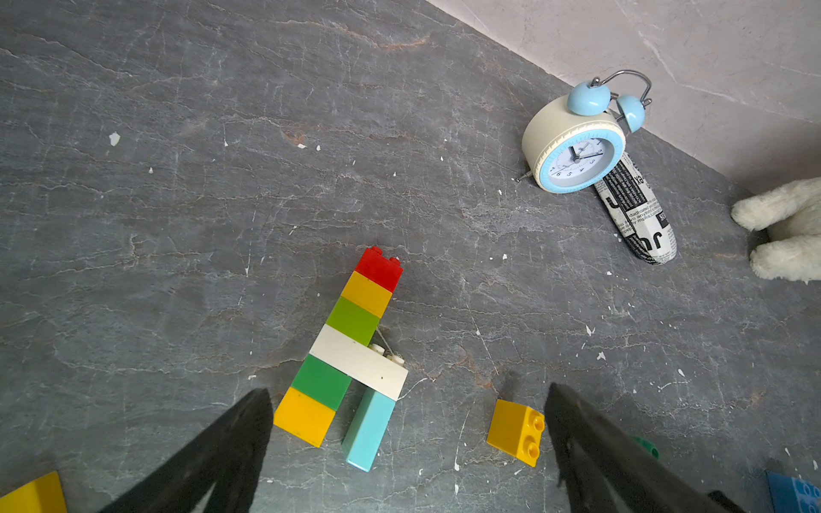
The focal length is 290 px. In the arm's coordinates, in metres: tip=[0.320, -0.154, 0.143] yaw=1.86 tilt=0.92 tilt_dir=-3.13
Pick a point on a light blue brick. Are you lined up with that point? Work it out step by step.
Light blue brick: pixel (369, 429)
Where the gripper would land, going straight down: (349, 390)
Gap right in the image ≈ 0.009 m
Gap up in the image ≈ -0.019 m
Image right, in the arm's axes = (cos(yaw), sin(yaw)) = (cos(1.86), sin(1.86)) = (-0.285, 0.958)
Image up, in the arm's axes = (-sin(yaw), cos(yaw)) = (-0.958, -0.285)
Move = gap right × image right + gap up × image up = 0.009 × (-0.285, 0.958) + (-0.019) × (-0.958, -0.285) = (0.016, 0.014) m
Goal = tip + move = (0.320, -0.154) + (0.016, 0.014) = (0.336, -0.140) m
Distance to move = √(0.016² + 0.014²) = 0.021 m
Lined up (within 0.02 m)? 0.021 ≥ 0.02, so no
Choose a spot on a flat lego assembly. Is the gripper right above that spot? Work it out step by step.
Flat lego assembly: pixel (356, 337)
Where the gripper would land, going straight down: (349, 390)
Gap right in the image ≈ -0.002 m
Gap up in the image ≈ 0.031 m
Image right, in the arm's axes = (cos(yaw), sin(yaw)) = (cos(1.86), sin(1.86)) = (-0.285, 0.958)
Image up, in the arm's axes = (-sin(yaw), cos(yaw)) = (-0.958, -0.285)
Move = gap right × image right + gap up × image up = -0.002 × (-0.285, 0.958) + 0.031 × (-0.958, -0.285) = (-0.029, -0.011) m
Goal = tip + move = (0.320, -0.154) + (-0.029, -0.011) = (0.291, -0.165) m
Distance to move = √((-0.029)² + (-0.011)²) = 0.031 m
Lined up (within 0.02 m)? 0.031 ≥ 0.02, so no
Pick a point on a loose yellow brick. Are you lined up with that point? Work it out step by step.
Loose yellow brick: pixel (516, 432)
Where the gripper would land, going straight down: (349, 390)
Gap right in the image ≈ 0.114 m
Gap up in the image ≈ -0.027 m
Image right, in the arm's axes = (cos(yaw), sin(yaw)) = (cos(1.86), sin(1.86)) = (-0.285, 0.958)
Image up, in the arm's axes = (-sin(yaw), cos(yaw)) = (-0.958, -0.285)
Move = gap right × image right + gap up × image up = 0.114 × (-0.285, 0.958) + (-0.027) × (-0.958, -0.285) = (-0.007, 0.117) m
Goal = tip + move = (0.320, -0.154) + (-0.007, 0.117) = (0.313, -0.037) m
Distance to move = √((-0.007)² + 0.117²) = 0.117 m
Lined up (within 0.02 m)? 0.117 ≥ 0.02, so no
